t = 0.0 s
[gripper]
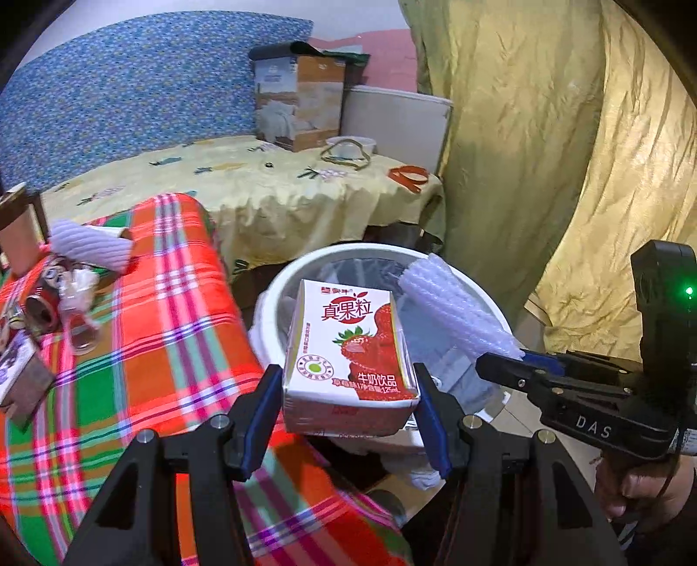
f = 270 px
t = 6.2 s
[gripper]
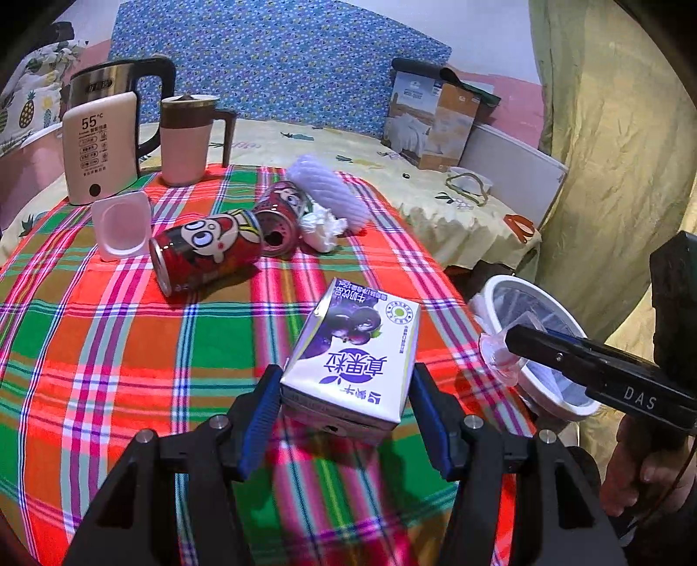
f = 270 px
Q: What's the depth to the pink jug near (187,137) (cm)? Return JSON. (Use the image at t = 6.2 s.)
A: {"value_cm": 26.9}
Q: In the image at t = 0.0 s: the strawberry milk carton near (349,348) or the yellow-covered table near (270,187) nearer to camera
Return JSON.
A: {"value": "strawberry milk carton"}
